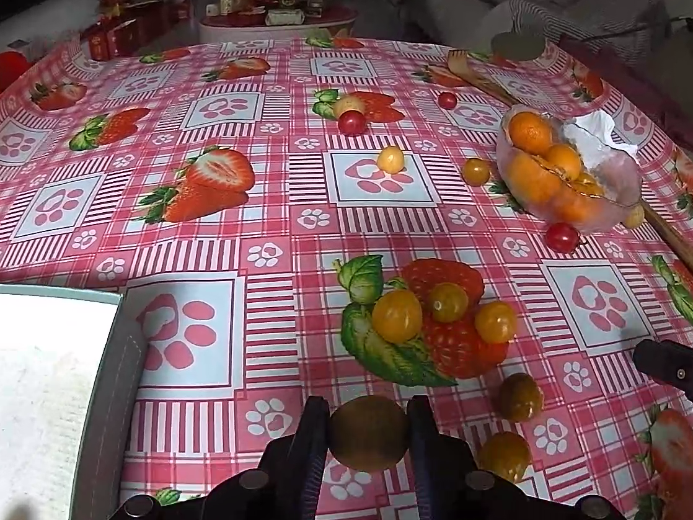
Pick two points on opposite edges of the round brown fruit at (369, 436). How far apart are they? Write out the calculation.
True span ≈ 2.4 cm
Opposite edges: (369, 394), (369, 473)
Span in the image = 473 − 394 = 79 px
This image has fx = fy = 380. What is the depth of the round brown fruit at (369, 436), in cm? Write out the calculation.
Depth = focal length × true span / span in the image = 380 × 2.4 / 79 = 11.5 cm
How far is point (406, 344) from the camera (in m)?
0.182
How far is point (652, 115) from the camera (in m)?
0.710
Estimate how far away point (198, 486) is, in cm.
13.1
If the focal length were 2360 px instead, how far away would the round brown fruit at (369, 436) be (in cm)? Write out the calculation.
Depth = focal length × true span / span in the image = 2360 × 2.4 / 79 = 71.7 cm
